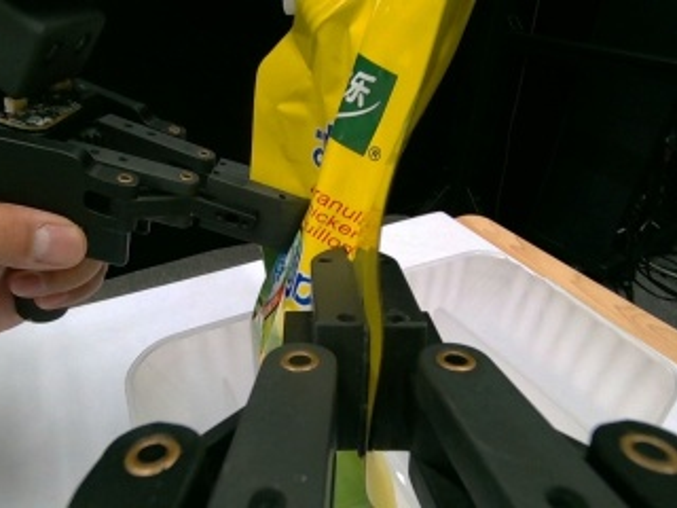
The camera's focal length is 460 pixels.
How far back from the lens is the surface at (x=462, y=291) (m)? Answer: about 0.315 metres
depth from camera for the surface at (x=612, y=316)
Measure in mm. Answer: about 419 millimetres
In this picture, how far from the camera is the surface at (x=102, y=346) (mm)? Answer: about 329 millimetres
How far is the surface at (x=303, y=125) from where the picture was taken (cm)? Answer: about 16.1 centimetres
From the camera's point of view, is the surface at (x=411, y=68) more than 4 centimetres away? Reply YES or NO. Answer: YES
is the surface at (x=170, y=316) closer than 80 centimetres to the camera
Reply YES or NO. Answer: YES
